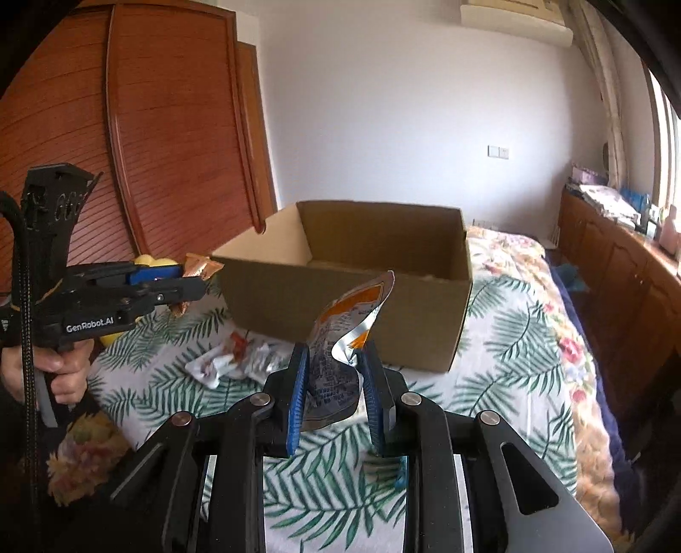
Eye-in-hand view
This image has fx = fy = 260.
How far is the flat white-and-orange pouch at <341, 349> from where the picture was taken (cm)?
11.5 centimeters

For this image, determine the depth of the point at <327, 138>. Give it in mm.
1956 millimeters

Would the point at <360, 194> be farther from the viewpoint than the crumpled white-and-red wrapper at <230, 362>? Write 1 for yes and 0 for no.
1

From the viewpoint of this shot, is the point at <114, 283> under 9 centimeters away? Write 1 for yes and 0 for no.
0

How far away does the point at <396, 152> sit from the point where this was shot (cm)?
182.1 centimeters

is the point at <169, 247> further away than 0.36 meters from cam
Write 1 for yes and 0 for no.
1

